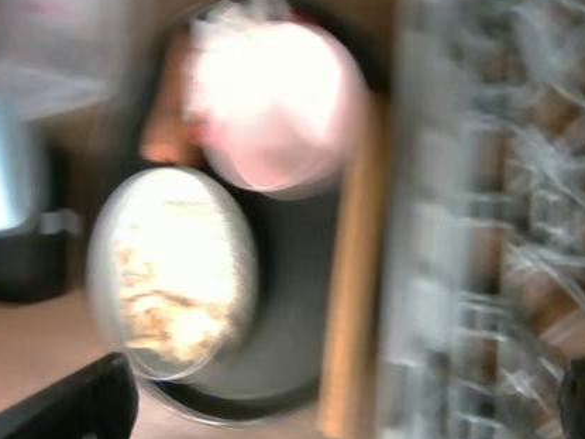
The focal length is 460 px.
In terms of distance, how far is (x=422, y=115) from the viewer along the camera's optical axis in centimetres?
22.5

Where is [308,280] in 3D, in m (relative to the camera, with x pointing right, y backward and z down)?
(0.013, -0.362, 0.047)

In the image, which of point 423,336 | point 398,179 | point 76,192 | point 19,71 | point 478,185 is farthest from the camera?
point 76,192

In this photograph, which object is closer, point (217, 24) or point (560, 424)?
point (560, 424)

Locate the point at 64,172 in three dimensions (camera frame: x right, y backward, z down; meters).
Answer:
(-0.265, -0.564, -0.055)

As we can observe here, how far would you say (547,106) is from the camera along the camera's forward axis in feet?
0.847

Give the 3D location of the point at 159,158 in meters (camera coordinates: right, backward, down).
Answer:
(-0.121, -0.439, -0.057)

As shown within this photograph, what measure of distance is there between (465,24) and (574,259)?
0.162 metres

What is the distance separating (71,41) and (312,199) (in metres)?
0.400

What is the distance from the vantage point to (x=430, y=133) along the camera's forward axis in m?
0.234

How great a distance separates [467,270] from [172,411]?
0.306m

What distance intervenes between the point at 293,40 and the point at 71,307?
0.395 metres

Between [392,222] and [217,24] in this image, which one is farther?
[217,24]

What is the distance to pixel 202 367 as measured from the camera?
40.6 cm

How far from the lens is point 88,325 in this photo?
1.706ft

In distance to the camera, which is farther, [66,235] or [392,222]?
[66,235]

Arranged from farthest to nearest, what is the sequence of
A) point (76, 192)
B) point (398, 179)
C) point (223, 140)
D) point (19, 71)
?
1. point (76, 192)
2. point (19, 71)
3. point (223, 140)
4. point (398, 179)

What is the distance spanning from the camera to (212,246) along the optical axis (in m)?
0.411

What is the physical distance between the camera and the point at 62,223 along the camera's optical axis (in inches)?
21.65

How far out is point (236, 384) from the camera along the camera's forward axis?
397 mm

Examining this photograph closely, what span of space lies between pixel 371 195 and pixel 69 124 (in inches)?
16.21

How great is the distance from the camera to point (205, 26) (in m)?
0.418

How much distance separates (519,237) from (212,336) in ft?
0.863
